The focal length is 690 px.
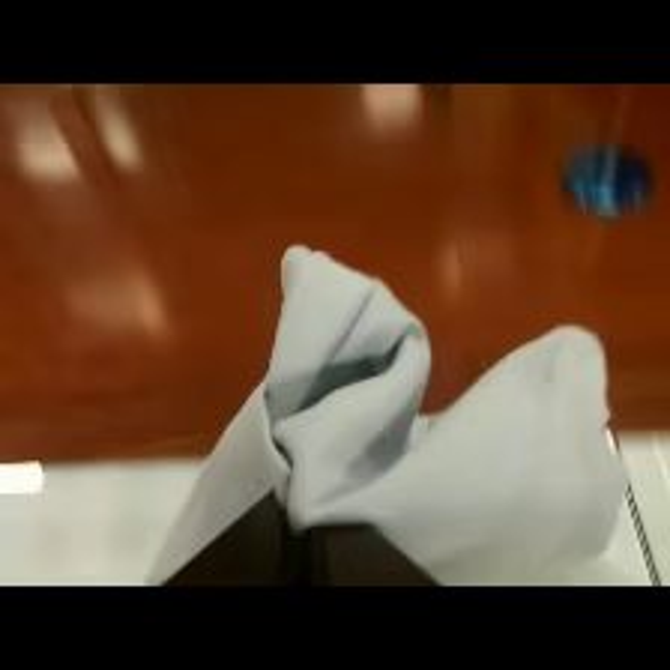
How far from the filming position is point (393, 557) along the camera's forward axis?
14.2cm

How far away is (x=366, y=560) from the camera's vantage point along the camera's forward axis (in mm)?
144
